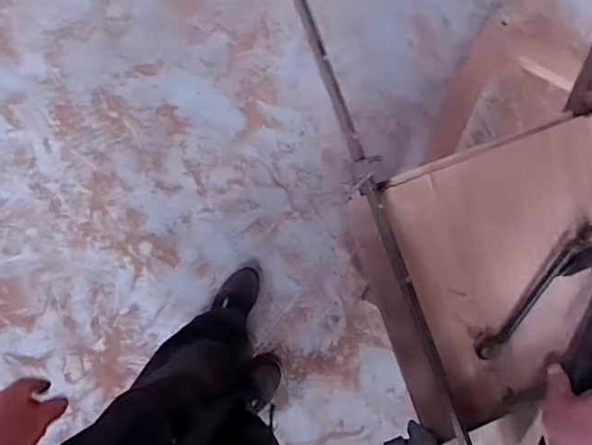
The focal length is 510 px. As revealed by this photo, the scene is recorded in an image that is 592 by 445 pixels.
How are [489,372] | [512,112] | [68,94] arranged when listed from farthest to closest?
1. [512,112]
2. [68,94]
3. [489,372]

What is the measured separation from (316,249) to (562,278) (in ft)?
2.479

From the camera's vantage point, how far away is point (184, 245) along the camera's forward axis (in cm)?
127.7

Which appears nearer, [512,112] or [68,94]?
[68,94]

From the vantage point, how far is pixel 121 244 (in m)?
1.272

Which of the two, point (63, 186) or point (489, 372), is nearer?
point (489, 372)

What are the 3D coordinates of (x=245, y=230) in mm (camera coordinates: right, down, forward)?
(-125, 22, 1268)

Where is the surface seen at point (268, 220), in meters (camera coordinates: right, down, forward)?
(-0.069, -0.003, 1.276)

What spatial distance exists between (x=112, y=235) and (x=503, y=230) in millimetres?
961

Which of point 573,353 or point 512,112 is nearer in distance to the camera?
point 573,353

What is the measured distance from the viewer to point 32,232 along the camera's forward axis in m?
1.253

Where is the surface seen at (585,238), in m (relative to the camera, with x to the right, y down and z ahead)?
(0.331, 0.019, 0.576)

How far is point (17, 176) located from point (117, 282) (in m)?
0.347

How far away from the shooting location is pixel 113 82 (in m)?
1.250

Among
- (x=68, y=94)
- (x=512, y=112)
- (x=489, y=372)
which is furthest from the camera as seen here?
(x=512, y=112)

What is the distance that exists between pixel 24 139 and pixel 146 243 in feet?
1.247

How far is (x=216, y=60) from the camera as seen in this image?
127.8cm

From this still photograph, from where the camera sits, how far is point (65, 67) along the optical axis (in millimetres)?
1244

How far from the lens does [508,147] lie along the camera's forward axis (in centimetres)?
57.5

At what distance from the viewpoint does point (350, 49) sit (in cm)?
134.4

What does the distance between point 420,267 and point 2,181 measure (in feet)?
3.597

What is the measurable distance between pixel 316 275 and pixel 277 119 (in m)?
0.407

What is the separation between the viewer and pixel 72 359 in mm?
1232
